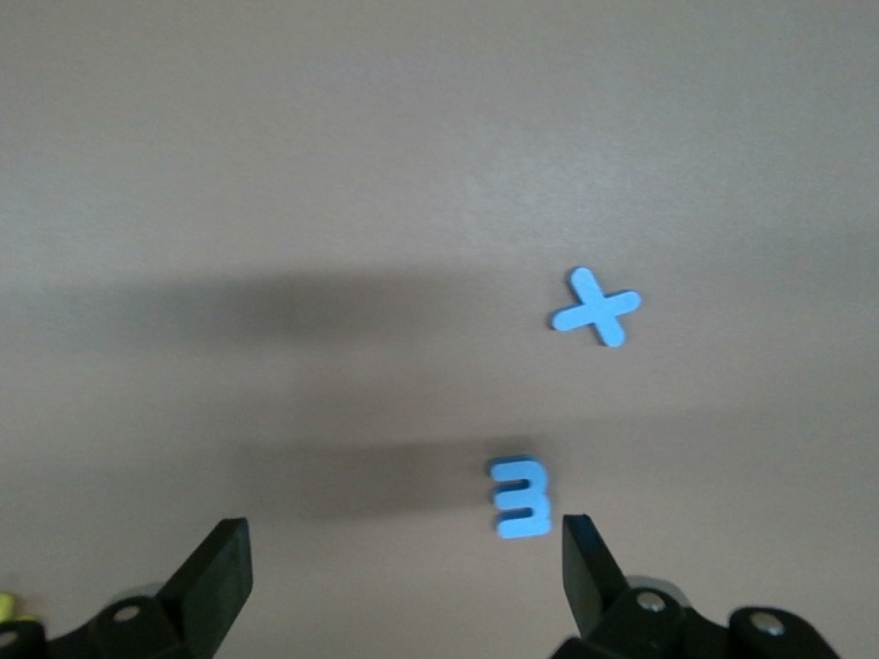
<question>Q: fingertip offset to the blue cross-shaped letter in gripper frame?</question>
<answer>right by 3.0 inches, then up by 2.4 inches, then forward by 2.7 inches</answer>
